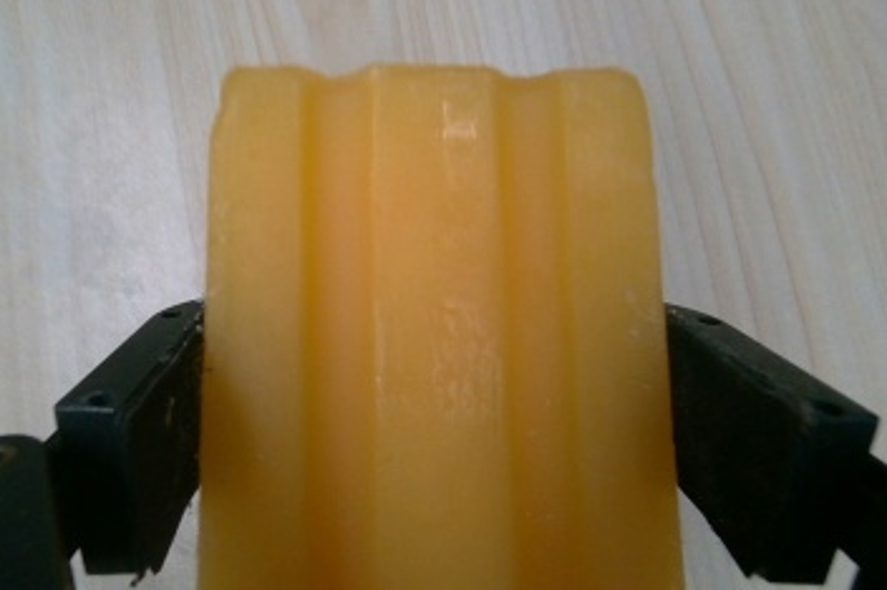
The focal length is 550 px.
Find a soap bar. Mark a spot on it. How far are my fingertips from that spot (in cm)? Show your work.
Where the fingertips would meet: at (417, 319), depth ≈ 11.2 cm
Soap bar: at (437, 419), depth ≈ 7.5 cm
Ahead = object depth - fingertip depth = 7.5 - 11.2 = -3.7 cm
Right of the fingertips ≈ 0.0 cm
Down from the fingertips ≈ 1.2 cm
Distance = sqrt(ahead^2 + right^2 + down^2) = sqrt((-3.7)^2 + 0.0^2 + 1.2^2) = 3.9 cm
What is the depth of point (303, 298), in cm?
7.9
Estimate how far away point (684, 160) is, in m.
0.18
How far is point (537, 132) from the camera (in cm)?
8.2
